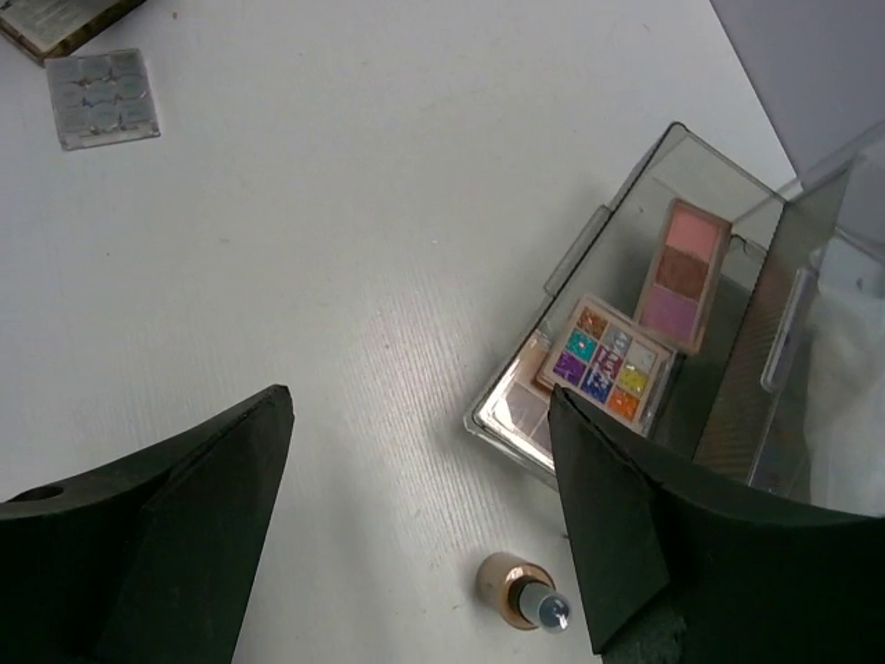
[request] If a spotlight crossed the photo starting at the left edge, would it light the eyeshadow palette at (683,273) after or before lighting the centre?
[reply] After
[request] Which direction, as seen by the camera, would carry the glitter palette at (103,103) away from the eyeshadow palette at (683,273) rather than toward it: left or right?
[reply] Left
